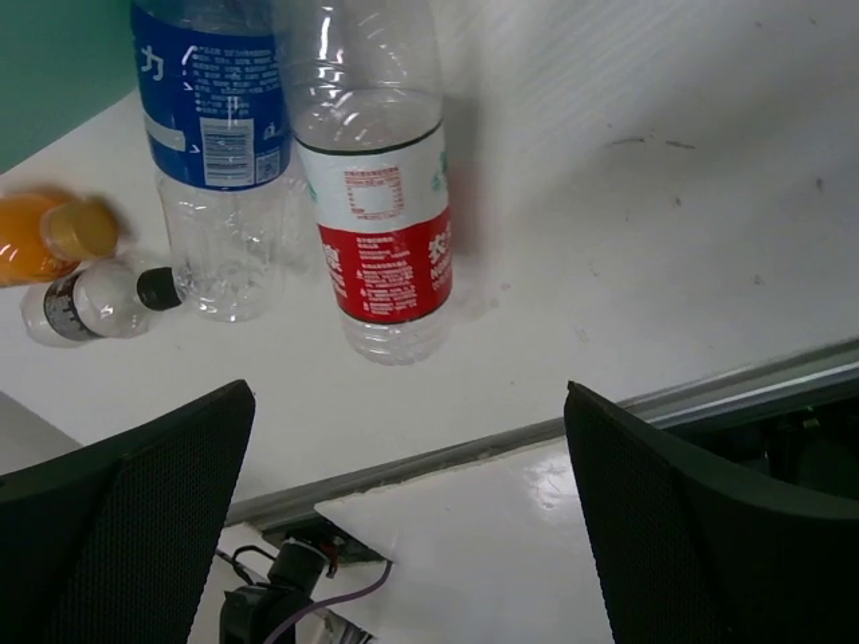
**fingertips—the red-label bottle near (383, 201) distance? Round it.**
4 inches

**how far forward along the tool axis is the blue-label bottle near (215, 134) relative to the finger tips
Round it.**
5 inches

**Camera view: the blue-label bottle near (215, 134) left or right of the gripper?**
left

